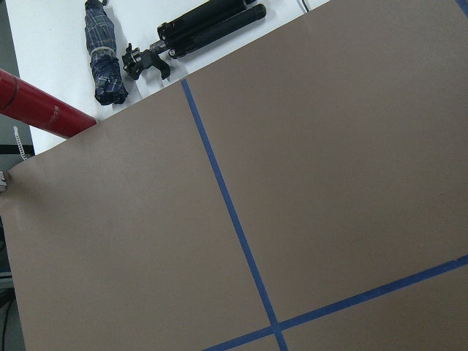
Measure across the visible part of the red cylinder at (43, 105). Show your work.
True size: about 5.9 cm
Opposite edges: (33, 125), (49, 94)
Size in the image = sqrt((49 - 33)^2 + (125 - 94)^2) = 35 px
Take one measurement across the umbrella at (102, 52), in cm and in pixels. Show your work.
True size: about 5.0 cm
Opposite edges: (90, 54), (115, 50)
Size in the image = sqrt((115 - 90)^2 + (54 - 50)^2) = 25 px
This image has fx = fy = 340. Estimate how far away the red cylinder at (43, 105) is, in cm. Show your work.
Distance from the camera = focal length * true size / size in the image = 340 * 5.9 / 35 = 57.3 cm
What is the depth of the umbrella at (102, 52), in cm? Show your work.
Distance from the camera = focal length * true size / size in the image = 340 * 5.0 / 25 = 68.0 cm
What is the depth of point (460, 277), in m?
0.401
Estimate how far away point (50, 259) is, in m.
0.566
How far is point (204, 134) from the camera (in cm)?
52.9
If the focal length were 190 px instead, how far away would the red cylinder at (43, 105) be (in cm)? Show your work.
Distance from the camera = focal length * true size / size in the image = 190 * 5.9 / 35 = 32.0 cm
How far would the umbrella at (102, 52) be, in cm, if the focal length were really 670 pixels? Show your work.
Distance from the camera = focal length * true size / size in the image = 670 * 5.0 / 25 = 134.0 cm
